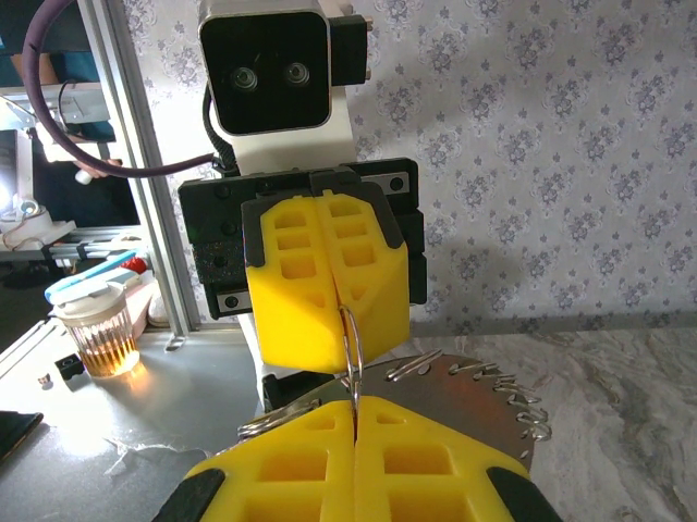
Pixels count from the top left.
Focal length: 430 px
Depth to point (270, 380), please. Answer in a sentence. Its depth is about 40.2 centimetres.
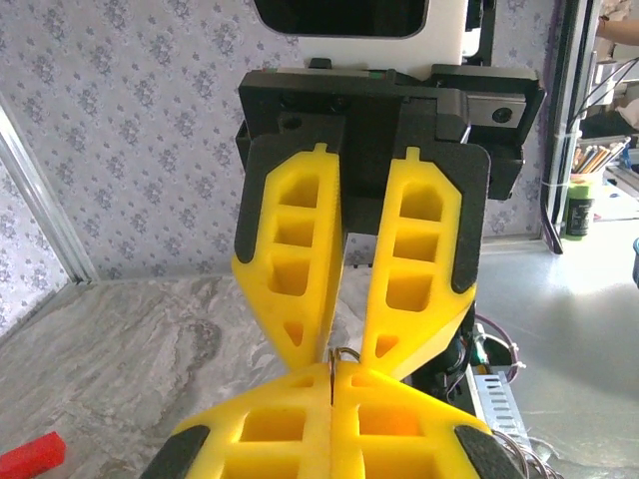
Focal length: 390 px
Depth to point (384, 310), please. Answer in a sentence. Its depth is about 9.6 centimetres.
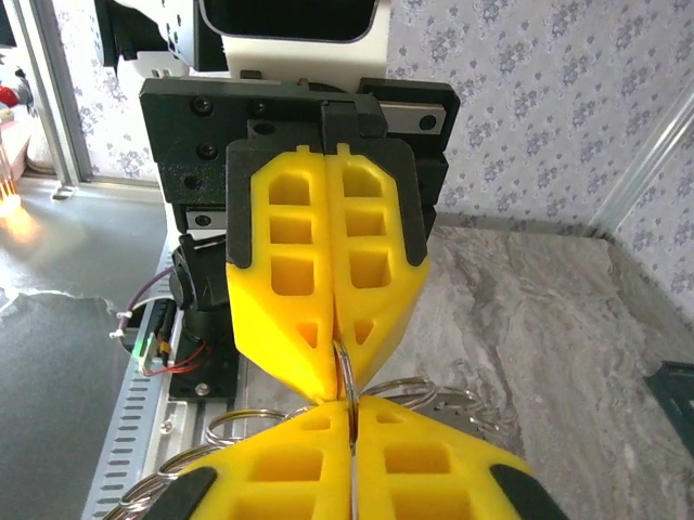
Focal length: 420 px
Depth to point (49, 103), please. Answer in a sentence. Its depth is about 60.0 centimetres.
